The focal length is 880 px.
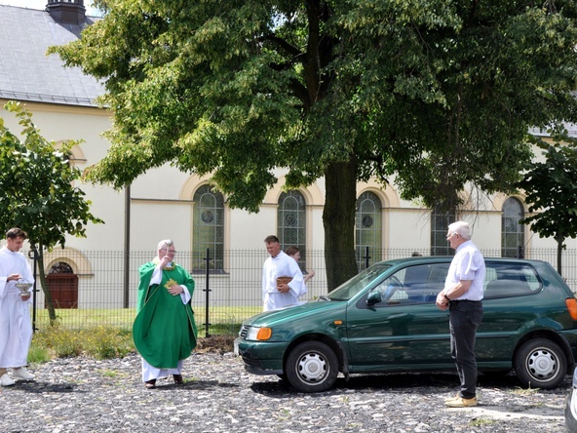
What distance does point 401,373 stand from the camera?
432 inches

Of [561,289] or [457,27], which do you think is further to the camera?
[457,27]

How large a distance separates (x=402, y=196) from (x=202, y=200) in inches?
417

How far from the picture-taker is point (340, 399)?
31.1 ft

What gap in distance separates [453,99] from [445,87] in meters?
0.28

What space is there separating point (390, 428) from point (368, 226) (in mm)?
24752

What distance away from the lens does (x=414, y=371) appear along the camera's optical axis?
10.2 m

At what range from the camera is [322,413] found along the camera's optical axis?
8686 millimetres

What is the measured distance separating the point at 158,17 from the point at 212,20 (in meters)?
2.90

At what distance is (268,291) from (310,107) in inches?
200

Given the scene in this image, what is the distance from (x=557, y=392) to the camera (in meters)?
10.1

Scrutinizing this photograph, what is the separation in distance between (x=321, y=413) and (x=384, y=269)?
240 centimetres

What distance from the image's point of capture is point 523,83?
15045 mm

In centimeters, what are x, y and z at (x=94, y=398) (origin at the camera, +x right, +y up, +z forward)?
(-216, -202, 975)

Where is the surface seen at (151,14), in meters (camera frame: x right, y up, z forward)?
(-2.64, 3.91, 16.93)

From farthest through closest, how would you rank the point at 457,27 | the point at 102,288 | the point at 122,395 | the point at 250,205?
the point at 102,288 → the point at 250,205 → the point at 457,27 → the point at 122,395

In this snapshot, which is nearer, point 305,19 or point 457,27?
point 457,27

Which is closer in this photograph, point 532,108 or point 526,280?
point 526,280

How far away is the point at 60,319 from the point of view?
17551mm

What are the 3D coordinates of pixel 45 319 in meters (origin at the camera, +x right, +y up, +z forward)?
(-4.93, -2.09, 17.75)

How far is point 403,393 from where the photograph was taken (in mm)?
9835

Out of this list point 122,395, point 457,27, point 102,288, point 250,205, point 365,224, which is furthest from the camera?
point 365,224

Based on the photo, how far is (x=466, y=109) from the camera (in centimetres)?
1592
